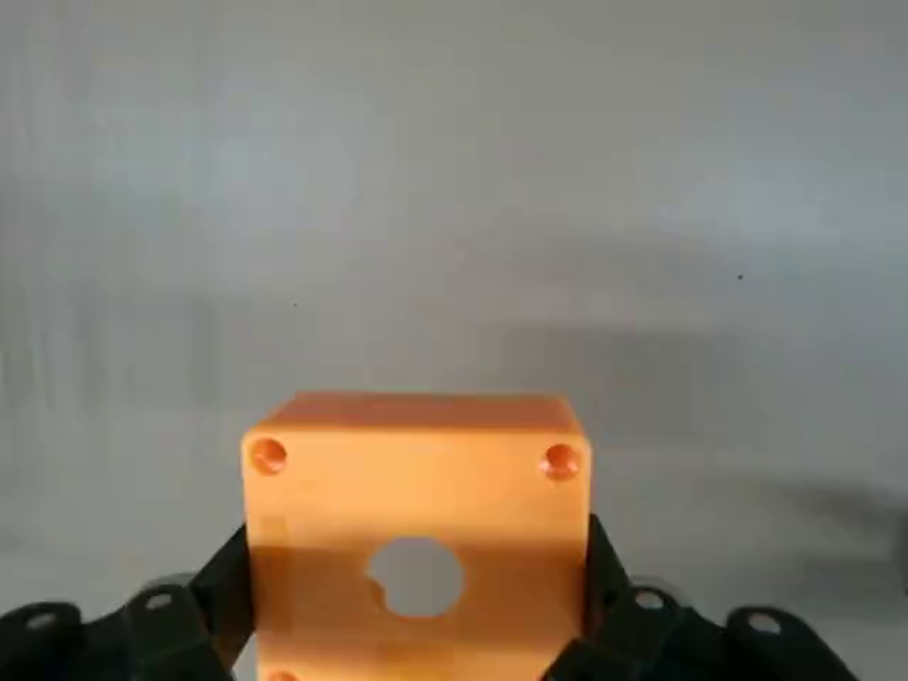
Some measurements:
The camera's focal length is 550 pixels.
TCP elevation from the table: 9.1 inches.
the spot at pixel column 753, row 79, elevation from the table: 0.0 inches.
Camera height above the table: 14.6 inches.
